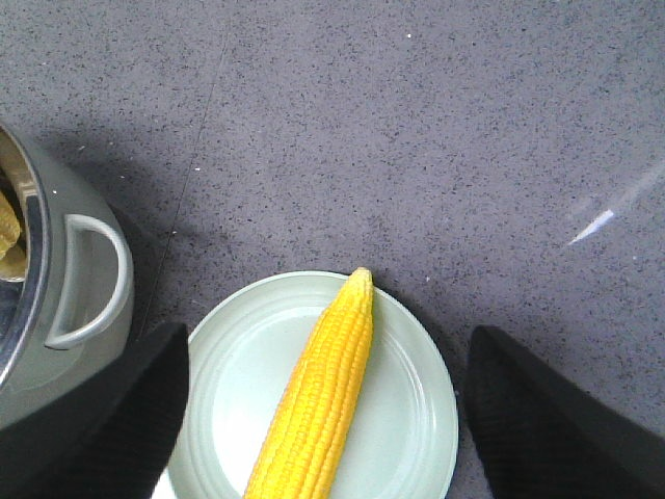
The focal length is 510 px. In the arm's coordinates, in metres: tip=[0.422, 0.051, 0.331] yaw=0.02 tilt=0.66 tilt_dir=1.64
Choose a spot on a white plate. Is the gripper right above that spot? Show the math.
White plate: pixel (245, 347)
Spot straight below the gripper: (337, 375)
Offset right in the picture ≈ -0.068 m
Offset up in the picture ≈ 0.019 m
Picture right, in the arm's axes = (cos(yaw), sin(yaw)) = (cos(0.02), sin(0.02)) = (1.000, 0.020)
Picture up, in the arm's axes = (-sin(yaw), cos(yaw)) = (-0.020, 1.000)
Move = offset right * picture right + offset up * picture up = -0.068 * (1.000, 0.020) + 0.019 * (-0.020, 1.000) = (-0.068, 0.018) m
Goal = tip + move = (0.422, 0.051) + (-0.068, 0.018) = (0.354, 0.069) m
Length of the move = sqrt((-0.068)^2 + 0.018^2) = 0.070 m
Lined up (within 0.02 m)? 0.070 >= 0.02, so no
